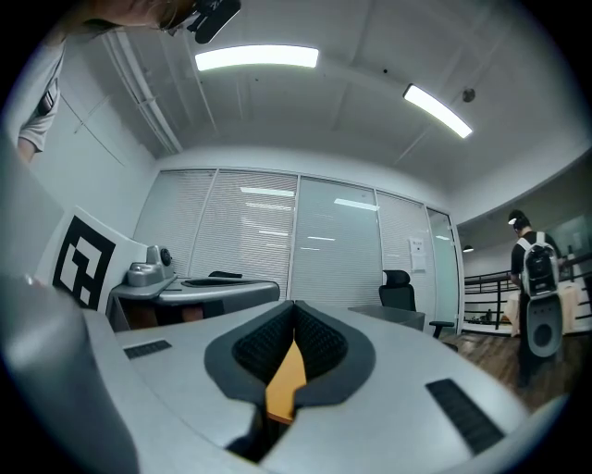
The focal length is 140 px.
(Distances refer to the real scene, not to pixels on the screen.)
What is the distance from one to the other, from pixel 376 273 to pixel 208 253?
1.87m

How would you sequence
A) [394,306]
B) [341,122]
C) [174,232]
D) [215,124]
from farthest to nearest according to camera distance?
[341,122] → [215,124] → [174,232] → [394,306]

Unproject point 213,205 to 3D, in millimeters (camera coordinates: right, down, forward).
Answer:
(-996, -341, 1482)

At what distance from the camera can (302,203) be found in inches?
63.85

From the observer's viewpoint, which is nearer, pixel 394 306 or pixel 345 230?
pixel 394 306

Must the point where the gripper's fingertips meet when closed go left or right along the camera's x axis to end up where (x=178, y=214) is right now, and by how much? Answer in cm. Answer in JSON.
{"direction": "left", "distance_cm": 145.4}

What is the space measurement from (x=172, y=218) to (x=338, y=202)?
207.4 centimetres

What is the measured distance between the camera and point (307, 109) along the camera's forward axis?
6.118 feet

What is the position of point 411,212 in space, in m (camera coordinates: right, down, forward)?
(1.775, -0.337, 1.818)

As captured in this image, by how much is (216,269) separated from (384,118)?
3.33 metres

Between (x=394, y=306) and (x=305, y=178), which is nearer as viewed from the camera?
(x=394, y=306)

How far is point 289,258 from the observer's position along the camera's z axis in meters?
1.41

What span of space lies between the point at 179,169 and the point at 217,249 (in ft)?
4.62

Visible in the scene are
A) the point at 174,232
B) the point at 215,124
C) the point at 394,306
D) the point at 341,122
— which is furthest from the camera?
the point at 341,122

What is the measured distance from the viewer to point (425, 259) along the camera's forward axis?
1598 mm

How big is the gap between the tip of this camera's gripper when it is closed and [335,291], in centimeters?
142.4

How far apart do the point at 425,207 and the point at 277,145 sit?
2651 mm

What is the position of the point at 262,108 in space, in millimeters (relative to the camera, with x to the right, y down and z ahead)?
(-604, -2134, 1865)

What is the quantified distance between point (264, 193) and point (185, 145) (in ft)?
5.74

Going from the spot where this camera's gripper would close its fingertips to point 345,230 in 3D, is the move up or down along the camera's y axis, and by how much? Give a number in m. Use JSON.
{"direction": "up", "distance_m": 0.088}

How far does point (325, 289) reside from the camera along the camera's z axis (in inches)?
53.40

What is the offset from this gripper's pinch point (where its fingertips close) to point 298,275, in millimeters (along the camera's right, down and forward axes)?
(13, 365, 1264)

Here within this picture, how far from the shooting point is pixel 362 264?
1481mm

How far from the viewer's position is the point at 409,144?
2.04 metres

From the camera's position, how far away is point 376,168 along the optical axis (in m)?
1.98

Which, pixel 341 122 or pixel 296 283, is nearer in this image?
pixel 296 283

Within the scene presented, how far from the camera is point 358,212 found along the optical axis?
1683mm
